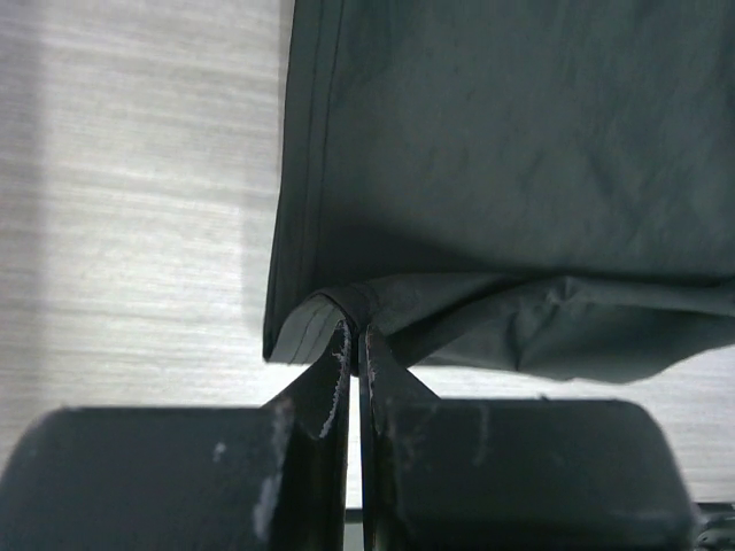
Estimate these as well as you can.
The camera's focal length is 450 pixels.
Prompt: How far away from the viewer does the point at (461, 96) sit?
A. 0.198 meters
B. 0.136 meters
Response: A

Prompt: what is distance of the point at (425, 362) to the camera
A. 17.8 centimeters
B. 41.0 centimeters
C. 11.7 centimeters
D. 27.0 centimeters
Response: D

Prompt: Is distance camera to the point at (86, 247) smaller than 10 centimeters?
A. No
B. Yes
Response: A

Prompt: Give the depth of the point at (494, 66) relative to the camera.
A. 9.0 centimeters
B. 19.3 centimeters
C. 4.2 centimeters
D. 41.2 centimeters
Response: B

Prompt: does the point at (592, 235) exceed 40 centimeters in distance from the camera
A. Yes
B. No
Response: B

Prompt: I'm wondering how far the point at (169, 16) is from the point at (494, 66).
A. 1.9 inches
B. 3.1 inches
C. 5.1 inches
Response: C

